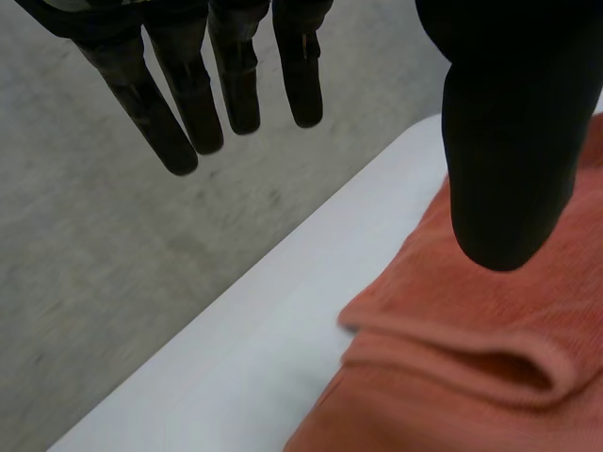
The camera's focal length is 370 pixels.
**Question:** Between the surface at [261, 131] and the surface at [529, 285], how far is it? No need to be exact. Reply in plain English.
**Answer:** The surface at [529, 285] and the surface at [261, 131] sit about 19 inches from each other.

**Question:** When you look at this picture and think about how far things are from the camera, which would you say is nearer, the surface at [268, 33] or the surface at [521, 284]? Reply in plain English.
**Answer:** Of the surface at [268, 33] and the surface at [521, 284], the lower depth value goes to the surface at [521, 284].

**Question:** Which object lies further away from the lens, the surface at [261, 131] or the surface at [541, 393]? Reply in plain English.
**Answer:** Between the surface at [261, 131] and the surface at [541, 393], the more distant from the lens is the surface at [261, 131].

**Question:** What's the distance to the surface at [548, 352] from the camera position? No need to be exact. Reply in plain English.
**Answer:** The surface at [548, 352] appears at a camera distance of 8 inches.

**Question:** I want to know how far the surface at [529, 285] is from the camera. No need to be exact. Reply in plain English.
**Answer:** From the viewpoint of this photo, the surface at [529, 285] is 10 inches away.

**Question:** Estimate, in the real 3D scene, the distance from the surface at [268, 33] to the surface at [548, 352]. No need to be exact. Reply in plain English.
**Answer:** Going straight from the surface at [268, 33] to the surface at [548, 352] covers 25 inches.

